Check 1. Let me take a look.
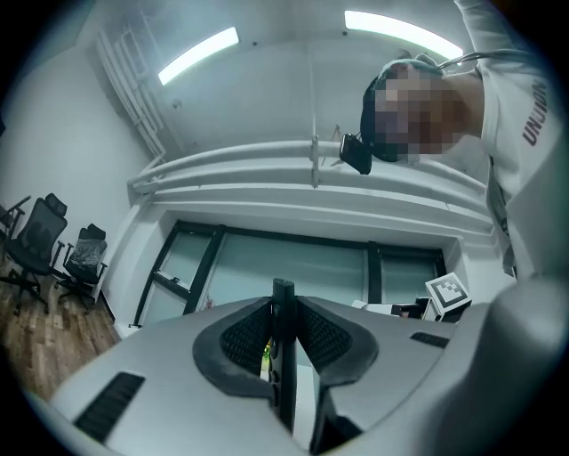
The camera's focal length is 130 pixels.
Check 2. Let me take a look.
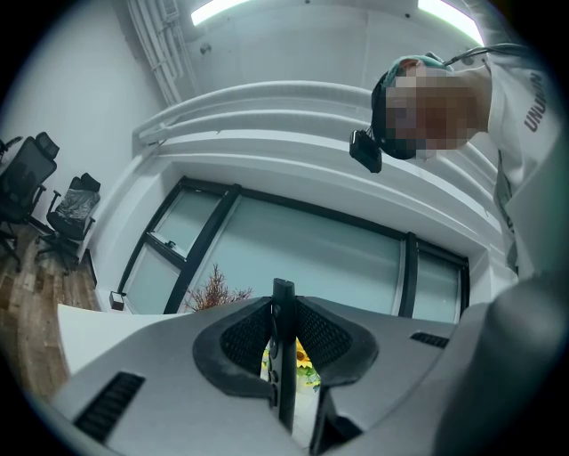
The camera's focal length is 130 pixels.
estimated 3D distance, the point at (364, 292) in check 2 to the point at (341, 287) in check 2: 19 cm.
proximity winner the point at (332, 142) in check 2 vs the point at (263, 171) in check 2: The point at (332, 142) in check 2.
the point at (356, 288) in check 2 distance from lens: 87 cm.
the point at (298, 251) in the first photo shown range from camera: 135 cm.
